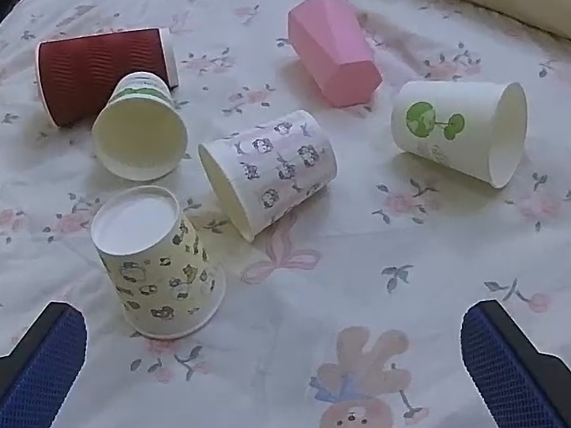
Splitting the photo down the middle, which half would be safe to throw away if the patterned cup located at (460, 125) is needed, left or right?
left
From the camera's view, would pushing the patterned cup located at (460, 125) on its right side make it slide toward the cartoon-print cup located at (167, 282)?
yes
If this image were a map with north pointing up, which of the cartoon-print cup located at (167, 282) or the patterned cup located at (460, 125) would lie further north?
the patterned cup
